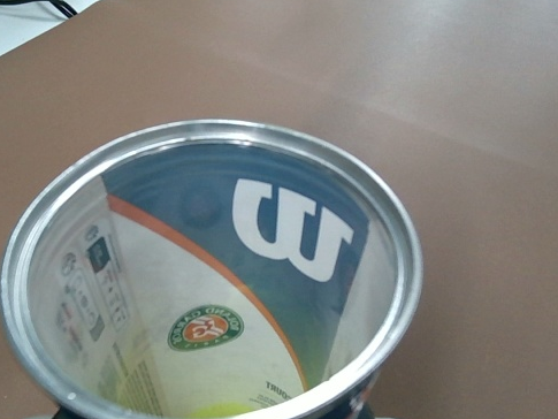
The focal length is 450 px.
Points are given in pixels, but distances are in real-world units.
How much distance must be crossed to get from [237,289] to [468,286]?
0.240m

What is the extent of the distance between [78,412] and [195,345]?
0.324ft

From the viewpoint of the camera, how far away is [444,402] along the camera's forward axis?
10.97 inches

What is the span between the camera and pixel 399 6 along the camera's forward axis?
67.7cm

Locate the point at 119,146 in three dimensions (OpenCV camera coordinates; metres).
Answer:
(-0.048, -0.019, 0.133)

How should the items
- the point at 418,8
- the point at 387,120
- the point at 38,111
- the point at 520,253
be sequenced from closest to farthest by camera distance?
the point at 520,253
the point at 38,111
the point at 387,120
the point at 418,8

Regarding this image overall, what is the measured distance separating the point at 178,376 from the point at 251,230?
2.97 inches

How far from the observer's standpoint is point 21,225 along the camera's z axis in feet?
0.359

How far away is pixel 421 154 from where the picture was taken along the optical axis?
445 millimetres

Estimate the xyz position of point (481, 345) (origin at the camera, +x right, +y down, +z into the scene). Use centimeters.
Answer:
(13.9, 9.4, 31.0)

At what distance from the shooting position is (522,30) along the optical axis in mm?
669

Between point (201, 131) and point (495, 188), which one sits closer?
point (201, 131)

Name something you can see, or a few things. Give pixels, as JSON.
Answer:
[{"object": "can", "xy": [212, 410]}]

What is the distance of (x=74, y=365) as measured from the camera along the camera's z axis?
0.415 ft

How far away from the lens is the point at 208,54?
1.718ft

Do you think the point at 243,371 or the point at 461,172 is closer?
the point at 243,371

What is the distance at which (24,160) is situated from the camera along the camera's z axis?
1.222 ft

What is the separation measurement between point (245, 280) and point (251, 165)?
0.149ft
